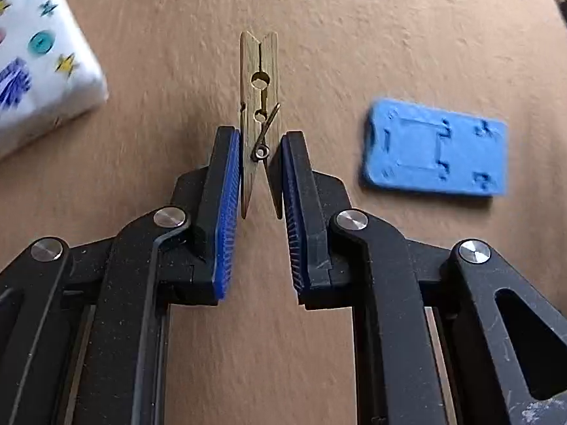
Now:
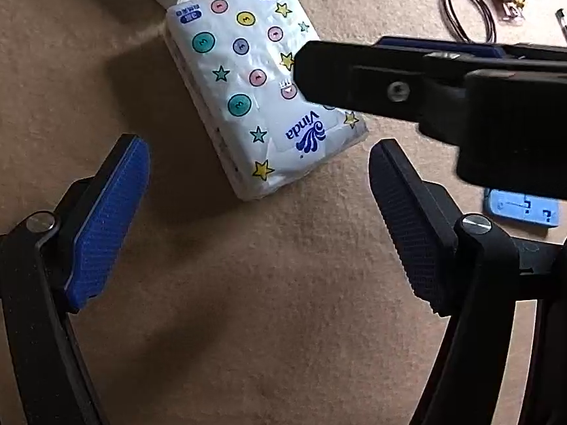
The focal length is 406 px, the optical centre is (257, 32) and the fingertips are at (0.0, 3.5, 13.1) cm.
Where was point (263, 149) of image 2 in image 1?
out of view
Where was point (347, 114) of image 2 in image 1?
[61, 59]
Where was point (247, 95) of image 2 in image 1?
out of view
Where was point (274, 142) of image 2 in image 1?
out of view
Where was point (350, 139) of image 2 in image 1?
[75, 89]
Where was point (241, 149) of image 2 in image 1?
out of view
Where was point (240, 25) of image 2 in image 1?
out of view
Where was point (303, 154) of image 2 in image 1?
[5, 107]
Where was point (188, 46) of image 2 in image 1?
out of view
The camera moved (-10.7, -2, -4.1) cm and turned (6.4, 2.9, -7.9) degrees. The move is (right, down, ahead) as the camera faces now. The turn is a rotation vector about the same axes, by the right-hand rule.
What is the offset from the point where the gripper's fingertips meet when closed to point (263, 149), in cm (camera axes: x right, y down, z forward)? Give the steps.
Match in image 1: out of view, so can't triangulate
Estimated depth: about 13.9 cm
Right of the camera = (x - centre x) * depth / focal length = (263 - 257) * 13.9 / 406 = 0.2 cm
Down from the camera = (y - centre y) * depth / focal length = (149 - 32) * 13.9 / 406 = 4.0 cm
From the fingertips = (right, down, depth) - fingertips = (0.2, 4.0, 13.9) - (0.0, 3.5, 13.1) = (0.2, 0.5, 0.8) cm
Between the fingers? maybe
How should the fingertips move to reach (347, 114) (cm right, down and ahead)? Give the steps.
Match in image 1: (61, 59)
Lens distortion: significant, but it mostly cancels in the depth
Corrected for the turn = (61, 59) rotated by (-6.4, -2.9, 7.9) degrees = (28, 76)
Shift in x = 28 - 347 = -319 px
Pixels from centre = 28 - 257 = -229 px
Depth = (focal length * move right - pixels from centre * move ahead) / shift = (406 * (-10.7) - (-229) * (-4.1)) / (-319) = (-4344.2 - 938.9) / (-319) = -5283.1 / (-319) = 16.6 cm
Right of the camera: about 3.8 cm
Down from the camera: about 3.5 cm
From the fingertips = (right, down, depth) - fingertips = (3.8, 3.5, 16.6) - (0.0, 3.5, 13.1) = (3.8, 0.0, 3.5) cm
Between the fingers? no
